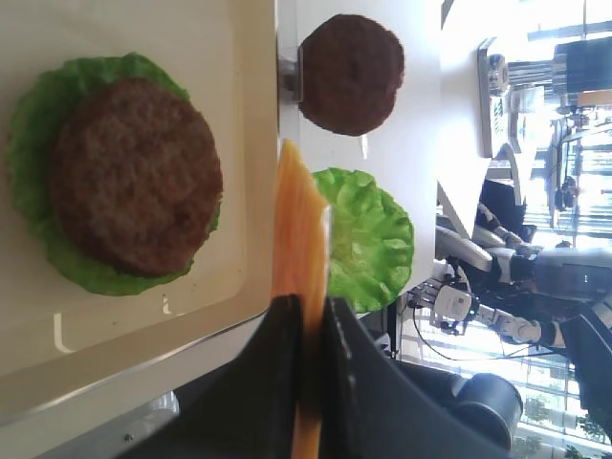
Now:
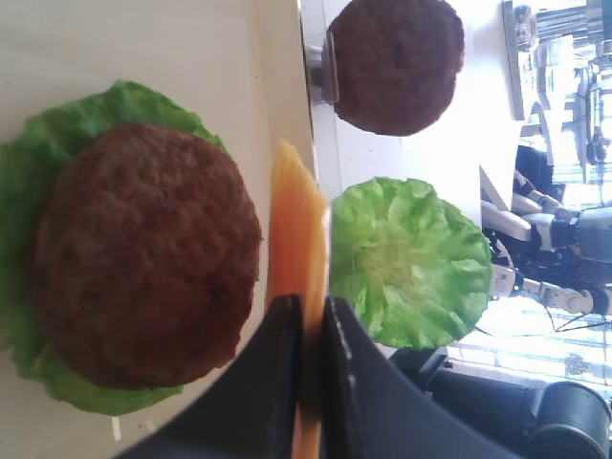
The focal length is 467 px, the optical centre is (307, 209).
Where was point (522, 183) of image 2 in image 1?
[489, 218]
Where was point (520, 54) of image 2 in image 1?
[492, 97]
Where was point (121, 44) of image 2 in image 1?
[134, 29]
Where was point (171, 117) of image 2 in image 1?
[166, 85]
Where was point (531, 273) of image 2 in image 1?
[489, 302]
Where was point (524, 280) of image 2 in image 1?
[480, 306]
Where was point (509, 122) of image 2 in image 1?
[476, 158]
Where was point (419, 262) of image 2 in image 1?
[358, 240]
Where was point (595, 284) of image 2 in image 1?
[546, 317]
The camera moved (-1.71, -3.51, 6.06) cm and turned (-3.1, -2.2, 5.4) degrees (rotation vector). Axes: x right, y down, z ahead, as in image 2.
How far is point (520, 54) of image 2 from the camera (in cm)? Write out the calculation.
Same point in image 1: (492, 97)
Lens distortion: small
Corrected for the turn = (492, 97) rotated by (3.1, 2.2, -5.4) degrees = (503, 49)
Shift in x = 503 - 520 = -17 px
Pixels from centre = 503 - 307 = 196 px
Depth = (focal length * move right - pixels from centre * move ahead) / shift = (467 * (-1.71) - 196 * 6.06) / (-17) = (-798.57 - 1187.76) / (-17) = -1986.33 / (-17) = 116.8 cm
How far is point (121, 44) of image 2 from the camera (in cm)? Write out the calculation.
Same point in image 1: (134, 29)
Lens distortion: small
Corrected for the turn = (134, 29) rotated by (3.1, 2.2, -5.4) degrees = (133, 19)
Shift in y = 19 - 44 = -25 px
Pixels from centre = 19 - 209 = -190 px
Depth = (focal length * move down - pixels from centre * move ahead) / shift = (467 * (-3.51) - (-190) * 6.06) / (-25) = (-1639.17 - (-1151.4)) / (-25) = -487.77 / (-25) = 19.5 cm
